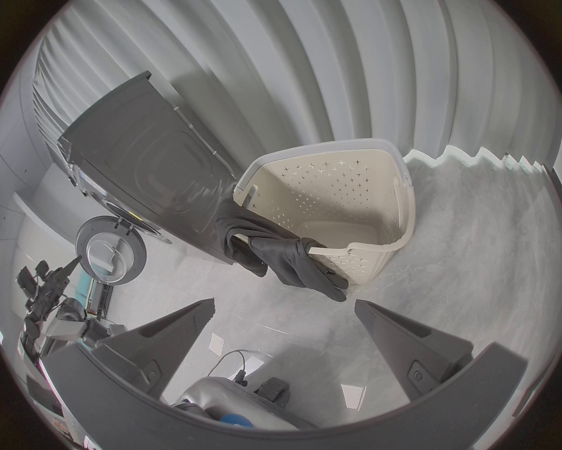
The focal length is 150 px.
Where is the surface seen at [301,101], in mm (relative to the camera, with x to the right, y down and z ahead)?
(78, -476, 487)

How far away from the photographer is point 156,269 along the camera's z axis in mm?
1117

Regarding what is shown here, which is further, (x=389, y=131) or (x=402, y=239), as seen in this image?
(x=389, y=131)

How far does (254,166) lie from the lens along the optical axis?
430 mm

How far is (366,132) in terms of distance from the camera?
55.9 cm

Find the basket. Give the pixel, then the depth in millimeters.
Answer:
(350,193), 435 millimeters

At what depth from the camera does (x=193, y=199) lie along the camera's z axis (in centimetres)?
52.9

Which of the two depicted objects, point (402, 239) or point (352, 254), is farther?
point (352, 254)

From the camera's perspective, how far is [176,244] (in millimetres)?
638

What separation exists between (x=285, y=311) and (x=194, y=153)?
70.6cm

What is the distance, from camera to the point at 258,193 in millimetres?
458

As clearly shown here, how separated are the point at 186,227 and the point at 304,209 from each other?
461mm

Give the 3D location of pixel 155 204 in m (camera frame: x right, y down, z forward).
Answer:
(-0.409, -0.066, 0.403)

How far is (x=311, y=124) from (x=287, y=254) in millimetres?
575

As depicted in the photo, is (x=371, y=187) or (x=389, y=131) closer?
(x=371, y=187)

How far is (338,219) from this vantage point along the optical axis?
58.9 cm

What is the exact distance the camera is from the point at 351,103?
0.446 metres

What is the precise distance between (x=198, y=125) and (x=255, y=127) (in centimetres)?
28.9
